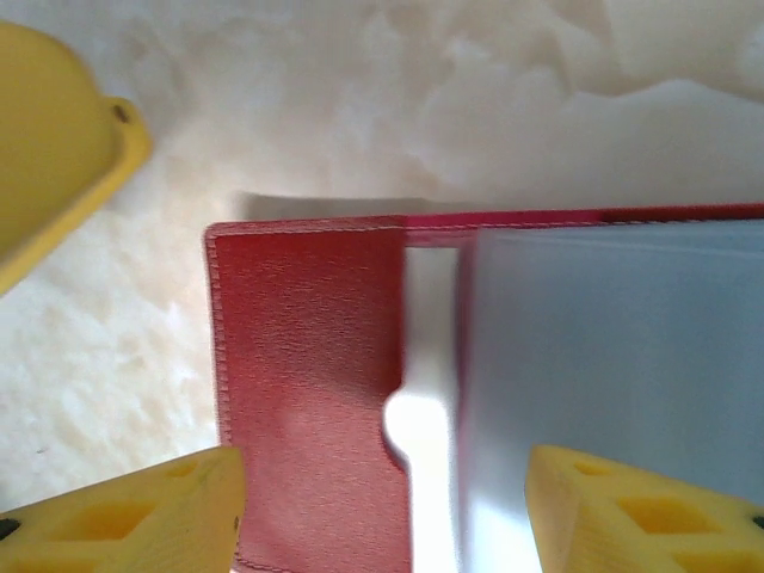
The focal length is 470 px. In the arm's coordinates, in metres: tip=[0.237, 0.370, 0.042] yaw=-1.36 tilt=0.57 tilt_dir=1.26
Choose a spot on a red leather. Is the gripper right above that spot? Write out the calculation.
Red leather: pixel (308, 291)
Where the gripper would land: (434, 419)
Offset right in the image ≈ -0.034 m
Offset up in the image ≈ 0.030 m
Image right, in the arm's axes = (cos(yaw), sin(yaw)) = (cos(-1.36), sin(-1.36)) = (0.209, -0.978)
Image up, in the arm's axes = (-sin(yaw), cos(yaw)) = (0.978, 0.209)
Move = offset right × image right + offset up × image up = -0.034 × (0.209, -0.978) + 0.030 × (0.978, 0.209) = (0.022, 0.040) m
Goal = tip + move = (0.237, 0.370) + (0.022, 0.040) = (0.259, 0.410) m
Distance to move = √(0.022² + 0.040²) = 0.046 m
Lined up (within 0.02 m)? 0.046 ≥ 0.02, so no
